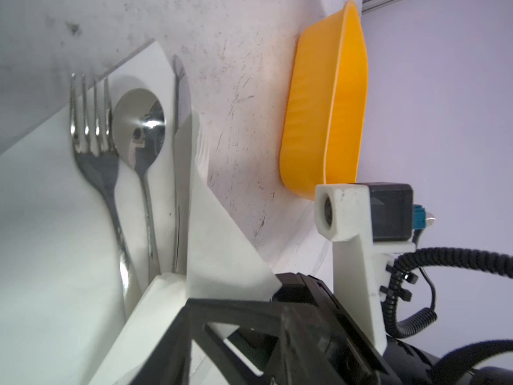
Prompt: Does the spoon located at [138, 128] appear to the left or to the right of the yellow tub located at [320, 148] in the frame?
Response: Left.

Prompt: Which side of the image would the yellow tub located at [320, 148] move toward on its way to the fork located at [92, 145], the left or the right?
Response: Left.

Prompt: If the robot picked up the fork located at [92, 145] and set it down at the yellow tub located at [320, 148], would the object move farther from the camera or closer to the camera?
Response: Farther.

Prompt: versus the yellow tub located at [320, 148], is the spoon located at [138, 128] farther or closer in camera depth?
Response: Closer.

